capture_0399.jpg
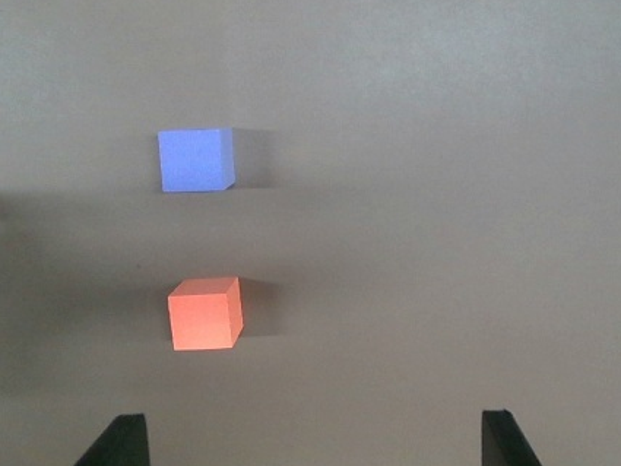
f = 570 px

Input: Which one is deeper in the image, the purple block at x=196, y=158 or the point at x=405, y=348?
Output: The point at x=405, y=348.
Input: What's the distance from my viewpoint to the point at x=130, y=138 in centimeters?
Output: About 62.0 centimetres.
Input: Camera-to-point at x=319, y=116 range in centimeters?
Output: About 59.7 centimetres.
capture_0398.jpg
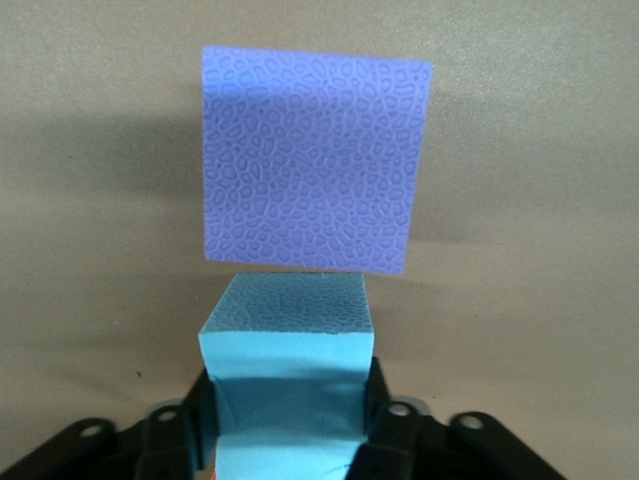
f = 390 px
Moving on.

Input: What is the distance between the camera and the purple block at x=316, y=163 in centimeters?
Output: About 16.1 centimetres.
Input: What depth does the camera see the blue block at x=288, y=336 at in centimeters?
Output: About 12.9 centimetres.
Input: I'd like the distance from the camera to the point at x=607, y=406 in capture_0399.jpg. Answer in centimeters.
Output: About 64.3 centimetres.
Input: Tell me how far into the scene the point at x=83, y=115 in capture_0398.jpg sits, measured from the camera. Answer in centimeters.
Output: About 16.0 centimetres.
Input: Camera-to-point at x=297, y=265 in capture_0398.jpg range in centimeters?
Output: About 17.5 centimetres.
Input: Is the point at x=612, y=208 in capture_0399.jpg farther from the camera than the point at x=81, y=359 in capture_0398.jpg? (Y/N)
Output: Y.
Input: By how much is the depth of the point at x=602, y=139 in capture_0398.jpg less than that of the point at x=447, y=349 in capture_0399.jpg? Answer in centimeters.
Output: 48.9 centimetres.
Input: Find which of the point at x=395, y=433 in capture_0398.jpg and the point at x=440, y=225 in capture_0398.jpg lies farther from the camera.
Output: The point at x=440, y=225 in capture_0398.jpg.
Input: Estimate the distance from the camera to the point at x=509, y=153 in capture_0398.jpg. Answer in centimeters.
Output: About 15.8 centimetres.
